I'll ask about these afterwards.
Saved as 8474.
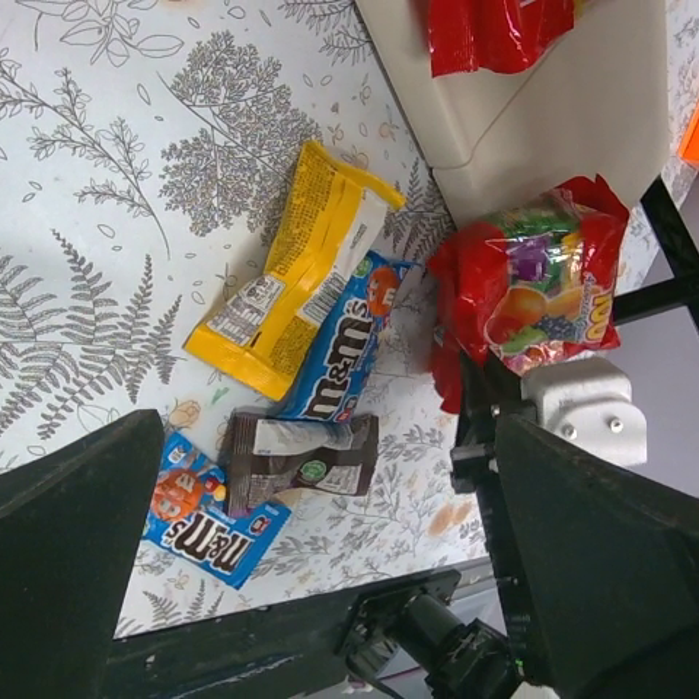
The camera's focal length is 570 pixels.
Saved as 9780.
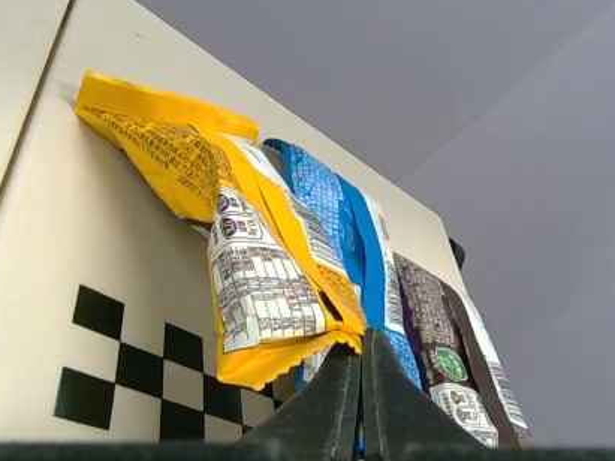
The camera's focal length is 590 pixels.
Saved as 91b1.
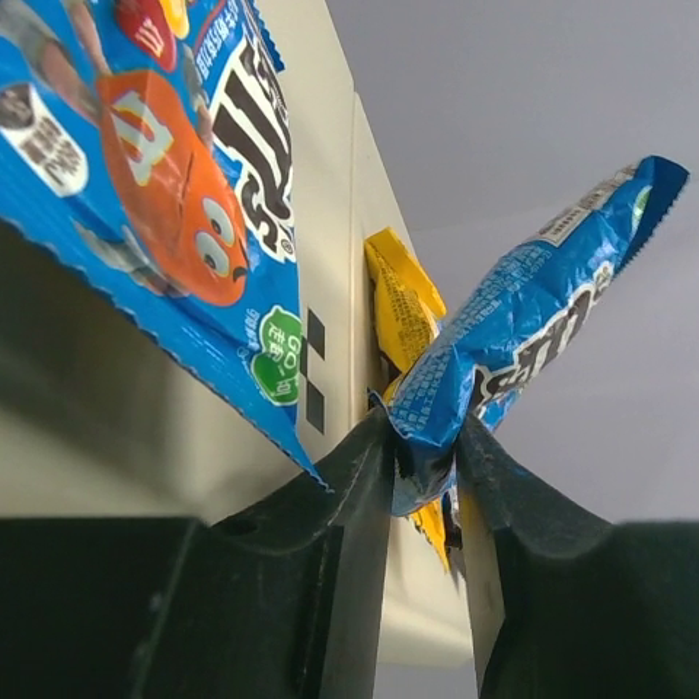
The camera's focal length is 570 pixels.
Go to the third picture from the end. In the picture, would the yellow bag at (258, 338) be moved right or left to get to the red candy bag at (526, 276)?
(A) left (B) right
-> B
